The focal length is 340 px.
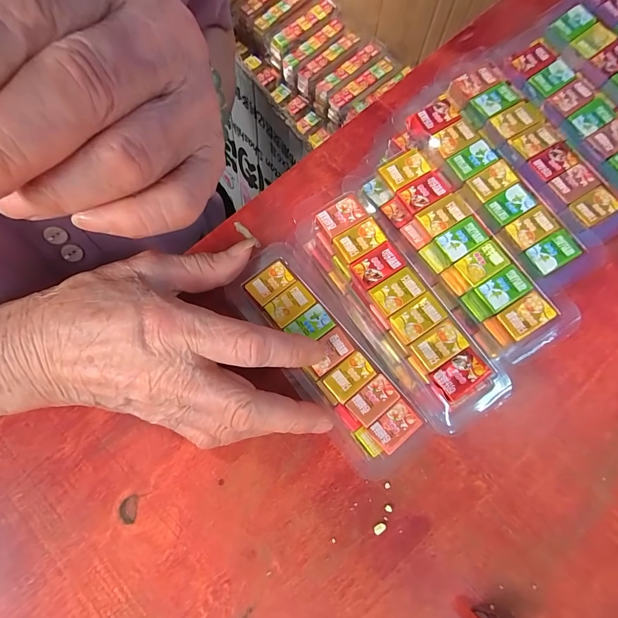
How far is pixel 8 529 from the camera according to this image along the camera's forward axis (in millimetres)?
169

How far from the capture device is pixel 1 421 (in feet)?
0.606

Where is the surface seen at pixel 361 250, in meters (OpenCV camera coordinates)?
(0.027, -0.030, 0.184)

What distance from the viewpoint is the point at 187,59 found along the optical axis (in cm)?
11.7

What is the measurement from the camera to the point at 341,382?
0.589 feet

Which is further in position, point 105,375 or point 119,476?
point 119,476

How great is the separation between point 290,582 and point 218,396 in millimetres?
113

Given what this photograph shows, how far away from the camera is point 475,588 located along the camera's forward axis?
0.172 meters

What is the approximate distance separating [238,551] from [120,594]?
0.210 ft

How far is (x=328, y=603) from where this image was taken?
167 millimetres

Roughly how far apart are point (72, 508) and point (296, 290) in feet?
0.570

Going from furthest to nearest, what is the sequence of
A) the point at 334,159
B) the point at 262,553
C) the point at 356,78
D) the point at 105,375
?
the point at 356,78, the point at 334,159, the point at 262,553, the point at 105,375

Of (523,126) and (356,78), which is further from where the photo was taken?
(356,78)

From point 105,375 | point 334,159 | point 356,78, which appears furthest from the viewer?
point 356,78

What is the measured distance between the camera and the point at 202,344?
5.82 inches

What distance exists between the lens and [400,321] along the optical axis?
6.79 inches

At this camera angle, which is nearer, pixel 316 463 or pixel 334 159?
pixel 316 463

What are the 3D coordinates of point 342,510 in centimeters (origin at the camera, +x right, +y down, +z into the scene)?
(1.8, 11.3, 18.1)

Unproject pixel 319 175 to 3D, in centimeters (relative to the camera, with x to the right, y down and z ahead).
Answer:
(0.7, -9.3, 24.9)

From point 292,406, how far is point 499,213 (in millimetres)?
155

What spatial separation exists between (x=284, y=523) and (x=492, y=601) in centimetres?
11.7

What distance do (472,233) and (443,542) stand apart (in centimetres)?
16.9

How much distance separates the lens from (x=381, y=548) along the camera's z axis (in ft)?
0.578
